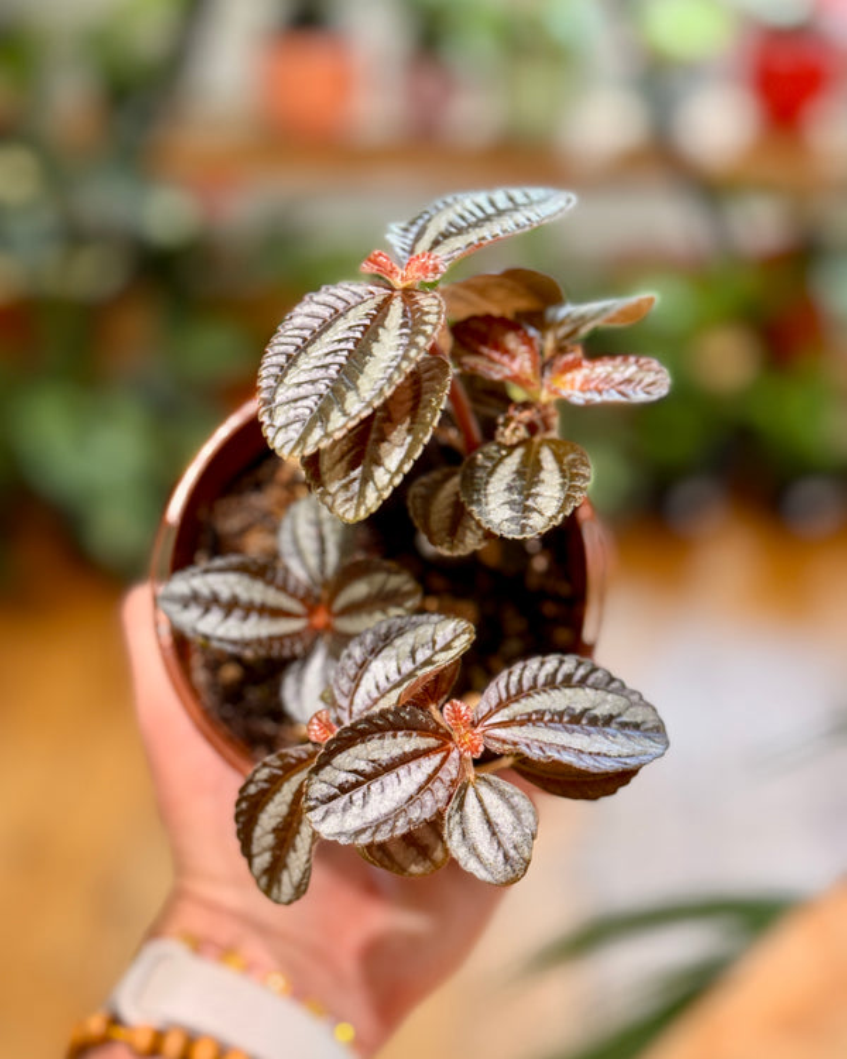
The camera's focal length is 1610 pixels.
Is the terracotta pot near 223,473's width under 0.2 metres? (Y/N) Y
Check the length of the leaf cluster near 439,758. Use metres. about 0.088 metres
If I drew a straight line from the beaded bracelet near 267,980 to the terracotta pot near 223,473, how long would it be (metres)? about 0.126 metres
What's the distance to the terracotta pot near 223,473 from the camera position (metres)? about 0.406 metres
